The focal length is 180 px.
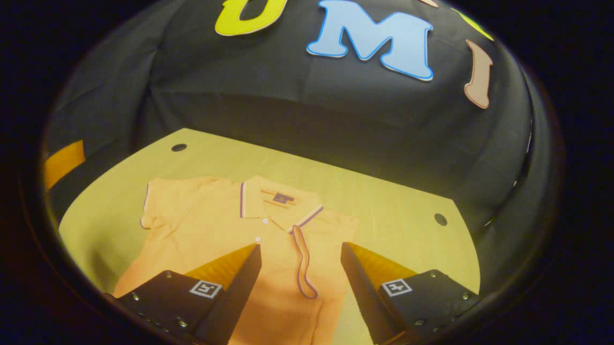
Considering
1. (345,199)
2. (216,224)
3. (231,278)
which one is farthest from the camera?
(345,199)

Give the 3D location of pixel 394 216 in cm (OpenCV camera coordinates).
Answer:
(20.3, 11.4, 35.0)

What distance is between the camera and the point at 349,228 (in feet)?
0.92

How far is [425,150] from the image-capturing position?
43.5 cm

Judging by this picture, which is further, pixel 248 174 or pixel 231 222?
pixel 248 174

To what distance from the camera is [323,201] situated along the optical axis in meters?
0.36

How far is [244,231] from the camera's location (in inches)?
9.94

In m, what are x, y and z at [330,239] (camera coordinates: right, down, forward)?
(0.040, 0.123, 0.259)

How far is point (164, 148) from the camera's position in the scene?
40.2cm

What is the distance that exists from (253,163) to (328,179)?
200mm

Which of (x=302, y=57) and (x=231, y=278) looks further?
(x=302, y=57)

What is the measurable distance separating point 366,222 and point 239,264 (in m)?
0.28

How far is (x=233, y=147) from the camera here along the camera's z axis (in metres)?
0.48

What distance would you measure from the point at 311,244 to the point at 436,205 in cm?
42.6

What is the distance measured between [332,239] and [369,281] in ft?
0.60

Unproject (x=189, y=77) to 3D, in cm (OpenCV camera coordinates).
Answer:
(-47.7, -44.6, 47.2)

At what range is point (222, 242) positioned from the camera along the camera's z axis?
221mm

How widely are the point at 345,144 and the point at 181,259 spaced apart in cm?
49.5

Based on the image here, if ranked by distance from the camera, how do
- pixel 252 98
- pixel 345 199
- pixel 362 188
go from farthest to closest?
pixel 252 98, pixel 362 188, pixel 345 199

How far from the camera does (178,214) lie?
0.779 feet

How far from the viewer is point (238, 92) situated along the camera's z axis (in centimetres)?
47.1

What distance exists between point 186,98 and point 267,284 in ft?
2.52

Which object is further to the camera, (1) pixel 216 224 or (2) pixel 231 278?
(1) pixel 216 224
